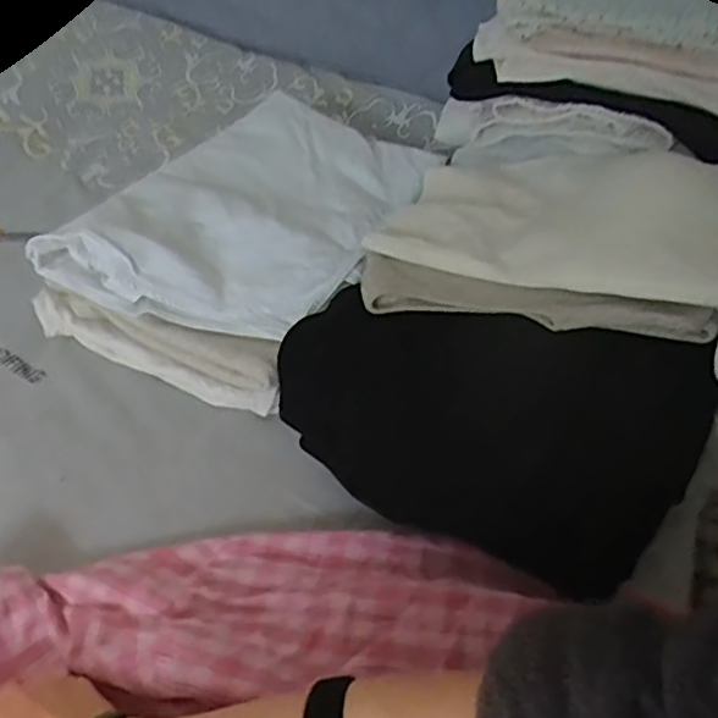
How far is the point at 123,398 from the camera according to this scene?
0.612m

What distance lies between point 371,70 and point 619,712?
2.941ft

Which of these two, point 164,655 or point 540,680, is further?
point 164,655

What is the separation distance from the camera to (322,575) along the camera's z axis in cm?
48.2

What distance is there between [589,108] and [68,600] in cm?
52.4

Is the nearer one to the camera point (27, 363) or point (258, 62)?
point (27, 363)

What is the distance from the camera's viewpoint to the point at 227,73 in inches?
40.65

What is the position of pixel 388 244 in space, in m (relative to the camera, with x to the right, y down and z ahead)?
(0.023, -0.087, 0.522)

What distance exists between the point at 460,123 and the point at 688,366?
1.038 feet

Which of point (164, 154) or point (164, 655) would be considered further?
point (164, 154)

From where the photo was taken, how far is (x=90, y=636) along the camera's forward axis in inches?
17.23

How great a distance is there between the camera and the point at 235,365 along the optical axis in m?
0.600

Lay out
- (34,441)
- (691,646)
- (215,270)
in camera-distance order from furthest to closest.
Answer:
(215,270), (34,441), (691,646)

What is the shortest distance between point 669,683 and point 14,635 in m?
0.400

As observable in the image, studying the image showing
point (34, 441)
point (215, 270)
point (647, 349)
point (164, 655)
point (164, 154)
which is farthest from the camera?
point (164, 154)

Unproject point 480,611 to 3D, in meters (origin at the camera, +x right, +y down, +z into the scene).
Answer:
(0.078, 0.161, 0.440)

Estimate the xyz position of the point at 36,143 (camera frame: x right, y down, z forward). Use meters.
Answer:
(-0.423, -0.283, 0.902)

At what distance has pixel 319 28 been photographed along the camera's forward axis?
984 millimetres

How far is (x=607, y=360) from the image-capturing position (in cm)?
46.5

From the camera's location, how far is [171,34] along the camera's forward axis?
3.513 feet

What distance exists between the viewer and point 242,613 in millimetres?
455

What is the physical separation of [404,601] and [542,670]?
0.185 metres

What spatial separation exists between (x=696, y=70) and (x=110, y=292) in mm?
536
